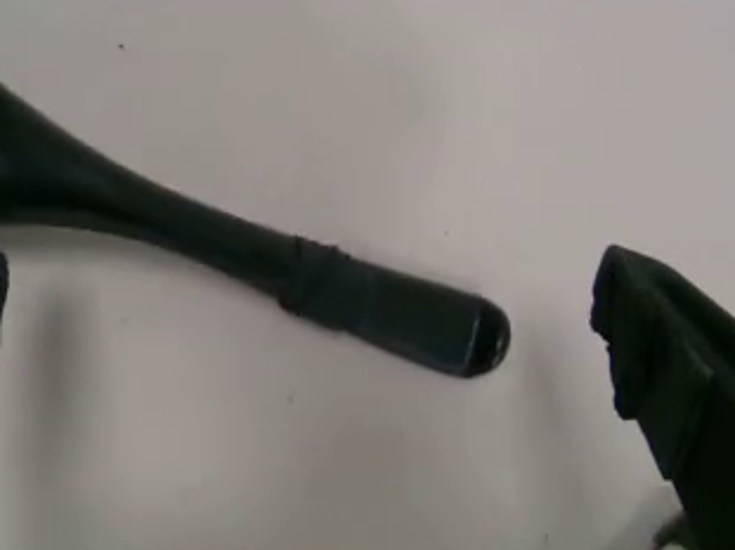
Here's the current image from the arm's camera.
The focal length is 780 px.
Seen from the camera, the glossy black spoon located at (x=90, y=194) lies at a depth of 12.6 cm.
Seen from the camera, the point at (x=372, y=348) lies at a depth of 15.6 cm.
Seen from the camera, the point at (x=525, y=503) lies at a depth of 16.7 cm.
Seen from the camera, the point at (x=251, y=249) lies at a depth of 13.6 cm.
Seen from the camera, the point at (x=726, y=532) lies at a depth of 9.5 cm.
Seen from the camera, the point at (x=298, y=426) lies at a depth of 14.9 cm.
The distance between the lens and the point at (x=358, y=492) is 15.3 cm.
Between the glossy black spoon located at (x=90, y=194) and the point at (x=358, y=492), the distance is 7.7 cm.
